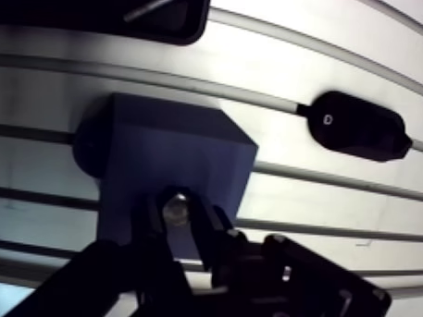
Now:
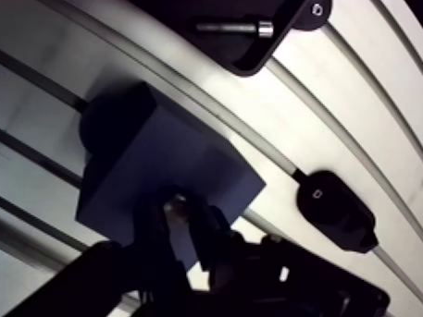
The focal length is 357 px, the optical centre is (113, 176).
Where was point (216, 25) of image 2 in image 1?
[142, 8]
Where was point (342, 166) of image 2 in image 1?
[343, 80]
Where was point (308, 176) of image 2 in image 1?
[311, 105]
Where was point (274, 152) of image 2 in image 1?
[267, 97]
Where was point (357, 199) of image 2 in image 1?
[374, 105]
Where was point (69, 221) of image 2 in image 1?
hidden
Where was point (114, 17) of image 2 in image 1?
[52, 48]
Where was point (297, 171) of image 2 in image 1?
[299, 106]
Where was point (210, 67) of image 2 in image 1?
[161, 48]
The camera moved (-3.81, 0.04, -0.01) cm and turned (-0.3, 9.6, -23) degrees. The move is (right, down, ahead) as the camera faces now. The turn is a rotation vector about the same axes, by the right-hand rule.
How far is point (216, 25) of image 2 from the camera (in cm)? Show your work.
Match in image 1: (142, 8)
Lens distortion: too large to triangulate
Estimated depth: about 19.4 cm
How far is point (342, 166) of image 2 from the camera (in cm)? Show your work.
Match in image 1: (343, 80)
Lens distortion: too large to triangulate
Estimated depth: about 24.8 cm
